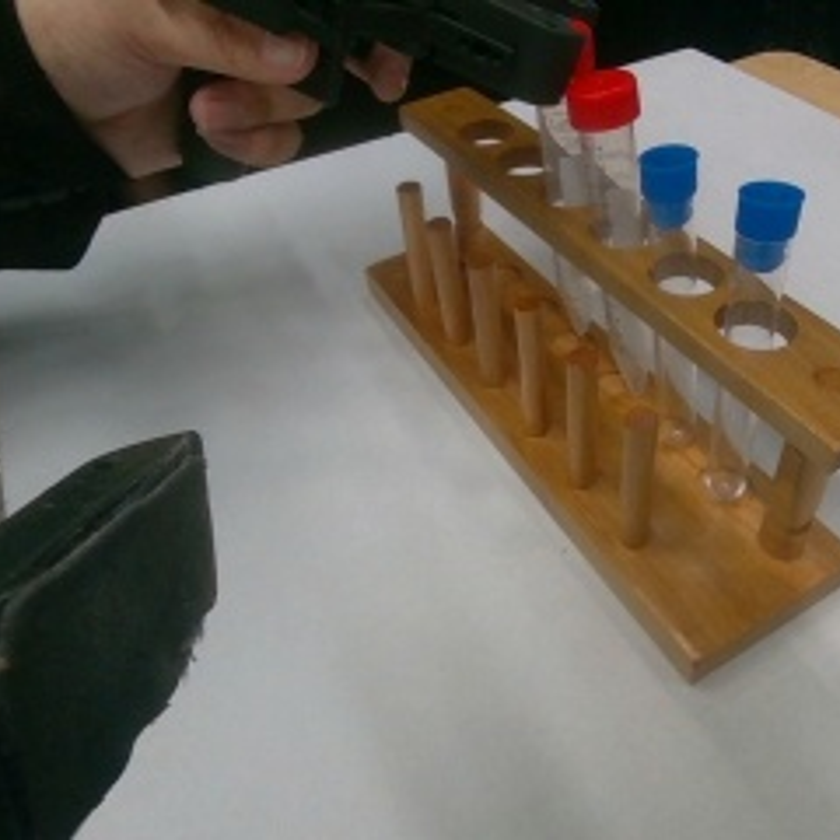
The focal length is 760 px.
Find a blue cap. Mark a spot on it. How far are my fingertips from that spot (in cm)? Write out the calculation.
Where the fingertips would meet: at (563, 463), depth ≈ 11.2 cm
Blue cap: at (670, 162), depth ≈ 20.7 cm
Ahead = object depth - fingertip depth = 20.7 - 11.2 = 9.5 cm
Right of the fingertips ≈ 3.7 cm
Down from the fingertips ≈ -7.6 cm
Total distance = √(ahead² + right² + down²) = √(9.5² + 3.7² + (-7.6)²) = 12.7 cm
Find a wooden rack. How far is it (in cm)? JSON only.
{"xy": [719, 568], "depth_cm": 24.0}
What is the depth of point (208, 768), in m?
0.220
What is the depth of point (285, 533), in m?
0.278
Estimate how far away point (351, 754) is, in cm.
22.1
